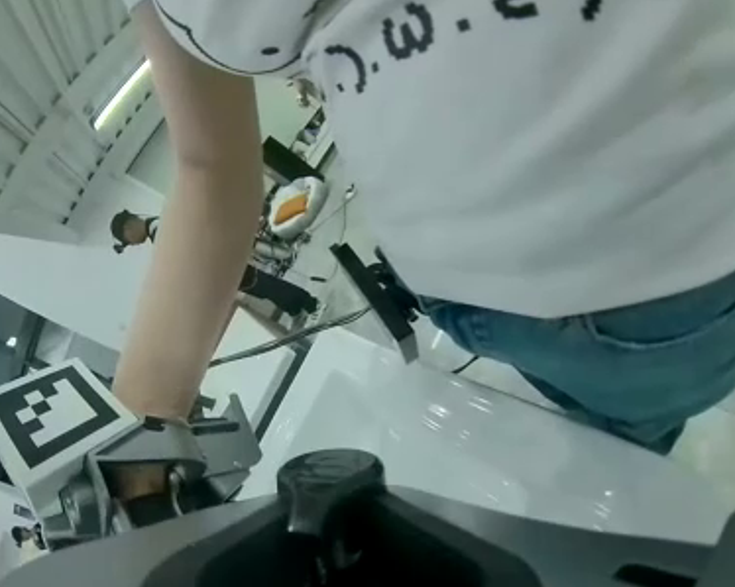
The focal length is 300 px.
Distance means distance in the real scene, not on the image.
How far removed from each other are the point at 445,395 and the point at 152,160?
4852mm

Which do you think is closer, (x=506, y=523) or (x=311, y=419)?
(x=506, y=523)

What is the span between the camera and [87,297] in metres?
2.999

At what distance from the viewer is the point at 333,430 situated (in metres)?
0.449

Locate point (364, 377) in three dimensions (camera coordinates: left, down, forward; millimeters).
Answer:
(3, 136, 466)

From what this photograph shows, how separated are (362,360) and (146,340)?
13.81 inches

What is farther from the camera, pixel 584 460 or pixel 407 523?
pixel 584 460

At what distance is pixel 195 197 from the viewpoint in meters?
0.212

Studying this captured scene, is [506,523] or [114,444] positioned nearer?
[506,523]

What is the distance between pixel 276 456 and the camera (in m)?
0.504

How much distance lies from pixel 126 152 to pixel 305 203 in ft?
8.562

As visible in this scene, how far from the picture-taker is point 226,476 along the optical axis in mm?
143

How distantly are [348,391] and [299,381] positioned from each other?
0.148 m

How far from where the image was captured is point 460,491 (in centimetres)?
27.7

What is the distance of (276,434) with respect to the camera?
0.535 meters

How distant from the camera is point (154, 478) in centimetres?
10.3

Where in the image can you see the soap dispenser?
(333, 533)

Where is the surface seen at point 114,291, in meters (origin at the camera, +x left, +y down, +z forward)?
(3.410, -0.160, 3.236)
